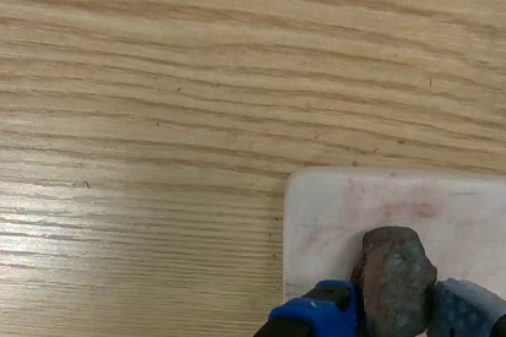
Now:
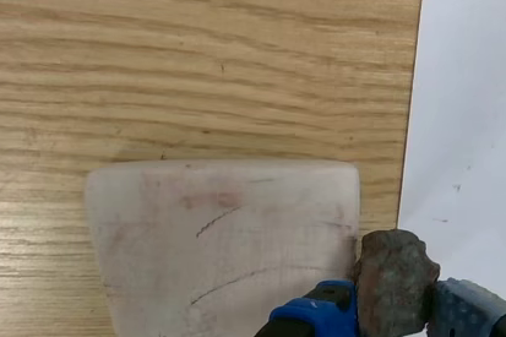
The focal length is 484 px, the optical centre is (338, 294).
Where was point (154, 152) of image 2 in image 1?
[346, 158]
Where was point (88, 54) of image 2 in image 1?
[305, 60]
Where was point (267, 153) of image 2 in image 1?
[455, 166]
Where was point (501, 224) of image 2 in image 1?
out of view
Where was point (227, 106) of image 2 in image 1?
[427, 118]
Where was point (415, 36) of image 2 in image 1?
out of view
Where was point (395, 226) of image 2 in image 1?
out of view
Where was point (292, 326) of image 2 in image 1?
on the gripper
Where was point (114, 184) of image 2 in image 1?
[318, 188]
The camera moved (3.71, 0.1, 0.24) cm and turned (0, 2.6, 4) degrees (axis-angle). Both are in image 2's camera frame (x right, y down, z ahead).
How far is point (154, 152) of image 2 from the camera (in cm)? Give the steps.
Match in image 1: (346, 158)
Lens distortion: small
Without the rotation = (346, 158) rotated by (0, -2.6, -4) degrees = (315, 158)
Disparity in x = 315 - 154 = 161 px
Pixels from centre = 315 - 338 = -23 px
Depth = (focal length · move right - pixels from centre · move ahead) / disparity = (484 · 3.71 - (-23) · 0.24) / 161 = (1795.64 - (-5.52)) / 161 = 1801.16 / 161 = 11.2 cm
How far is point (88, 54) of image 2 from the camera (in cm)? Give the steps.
Match in image 1: (305, 60)
Lens distortion: small
Without the rotation = (305, 60) rotated by (0, -2.6, -4) degrees = (267, 63)
Disparity in x = 267 - 88 = 179 px
Pixels from centre = 267 - 338 = -71 px
Depth = (focal length · move right - pixels from centre · move ahead) / disparity = (484 · 3.71 - (-71) · 0.24) / 179 = (1795.64 - (-17.04)) / 179 = 1812.68 / 179 = 10.1 cm
